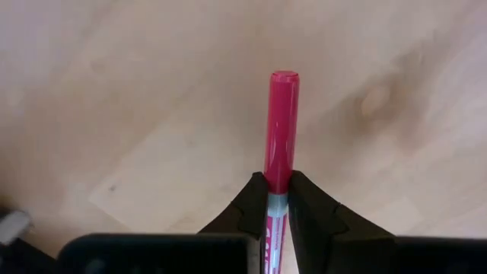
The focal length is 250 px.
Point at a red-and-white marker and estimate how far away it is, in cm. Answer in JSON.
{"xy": [284, 79], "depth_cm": 8.6}
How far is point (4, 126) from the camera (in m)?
0.125
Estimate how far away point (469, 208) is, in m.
0.144
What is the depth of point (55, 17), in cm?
10.3
